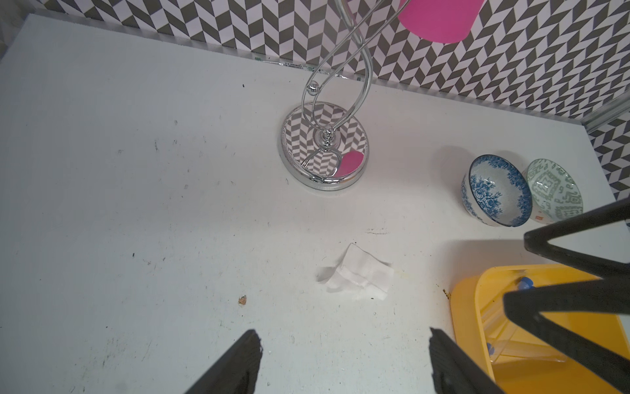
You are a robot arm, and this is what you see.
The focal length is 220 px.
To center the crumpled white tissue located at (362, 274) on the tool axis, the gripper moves 48 mm right and 138 mm down.
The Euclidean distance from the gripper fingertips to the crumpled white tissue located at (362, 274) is 233 mm.
